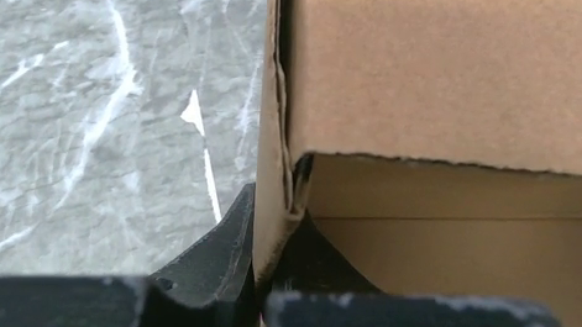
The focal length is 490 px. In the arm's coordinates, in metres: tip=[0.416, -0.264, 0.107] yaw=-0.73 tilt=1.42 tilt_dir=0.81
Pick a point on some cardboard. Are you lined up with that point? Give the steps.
Cardboard: at (476, 96)
Going straight down, the gripper lands at: (275, 197)
Offset right in the image ≈ 0.014 m
Offset up in the image ≈ -0.025 m (as if seen from straight overhead; perspective puts the point's pixel above the landing spot)
Image right, in the arm's axes = (cos(yaw), sin(yaw)) = (cos(-0.73), sin(-0.73)) = (0.745, -0.667)
Image up, in the arm's axes = (-sin(yaw), cos(yaw)) = (0.667, 0.745)
Move = offset right * image right + offset up * image up = 0.014 * (0.745, -0.667) + (-0.025) * (0.667, 0.745) = (-0.006, -0.028) m
Goal = tip + move = (0.416, -0.264) + (-0.006, -0.028) = (0.410, -0.292) m
Length of the move = sqrt((-0.006)^2 + (-0.028)^2) = 0.029 m
Lined up (within 0.02 m)? 0.029 >= 0.02, so no
